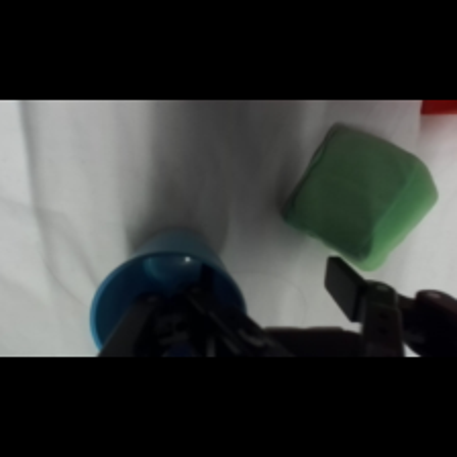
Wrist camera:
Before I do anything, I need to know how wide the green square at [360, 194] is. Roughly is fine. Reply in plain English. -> The green square at [360, 194] has a width of 83 mm.
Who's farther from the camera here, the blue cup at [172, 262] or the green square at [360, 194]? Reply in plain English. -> Given the blue cup at [172, 262] and the green square at [360, 194], the farther one from the lens is the blue cup.
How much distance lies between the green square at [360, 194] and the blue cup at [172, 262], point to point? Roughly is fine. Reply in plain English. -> The green square at [360, 194] and the blue cup at [172, 262] are 150 mm apart.
